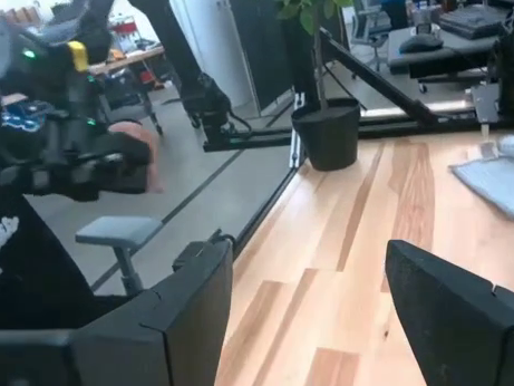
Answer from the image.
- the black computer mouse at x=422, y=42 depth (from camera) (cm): 97.1
